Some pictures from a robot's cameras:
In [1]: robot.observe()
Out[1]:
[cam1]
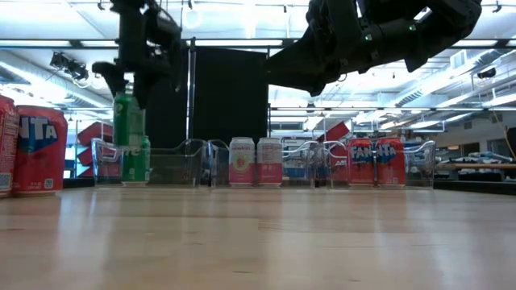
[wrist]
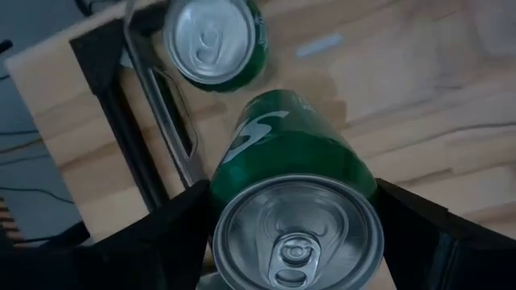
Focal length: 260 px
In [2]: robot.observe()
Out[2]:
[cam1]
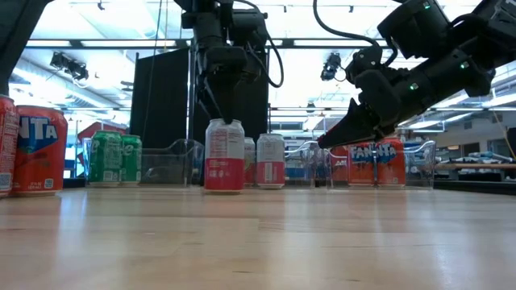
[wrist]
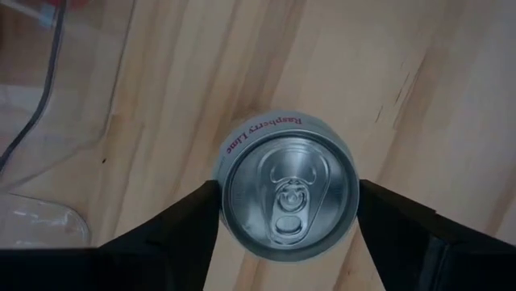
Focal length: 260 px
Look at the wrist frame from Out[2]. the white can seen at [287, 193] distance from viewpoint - 4 inches.
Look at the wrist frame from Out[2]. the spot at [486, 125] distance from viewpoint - 9 inches.
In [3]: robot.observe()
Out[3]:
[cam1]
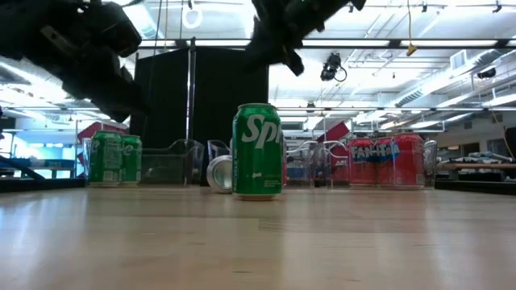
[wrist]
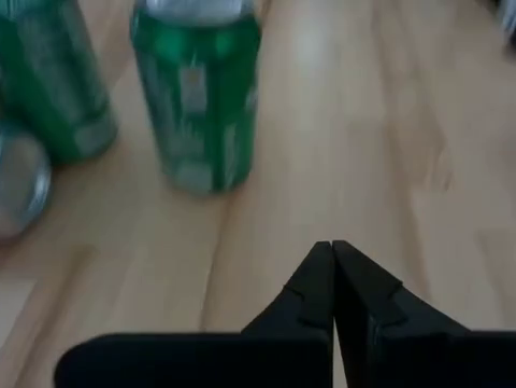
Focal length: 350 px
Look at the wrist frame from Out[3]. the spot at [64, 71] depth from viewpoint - 8 inches.
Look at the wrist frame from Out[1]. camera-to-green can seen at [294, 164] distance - 3 inches.
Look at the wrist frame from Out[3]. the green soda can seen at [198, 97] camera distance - 7 inches.
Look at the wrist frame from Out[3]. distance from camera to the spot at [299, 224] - 9 inches.
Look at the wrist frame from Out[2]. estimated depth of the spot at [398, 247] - 3 inches.
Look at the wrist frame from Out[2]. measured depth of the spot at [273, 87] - 8 inches.
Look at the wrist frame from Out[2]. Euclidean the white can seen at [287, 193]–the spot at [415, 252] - 2 inches.
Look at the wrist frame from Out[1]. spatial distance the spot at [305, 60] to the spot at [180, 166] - 7 inches.
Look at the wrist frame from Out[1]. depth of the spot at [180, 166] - 11 inches.
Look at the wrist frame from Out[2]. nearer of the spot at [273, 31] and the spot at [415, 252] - The spot at [415, 252].
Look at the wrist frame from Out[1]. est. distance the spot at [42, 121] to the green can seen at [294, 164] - 14 inches.
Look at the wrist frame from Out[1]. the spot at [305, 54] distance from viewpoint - 10 inches.
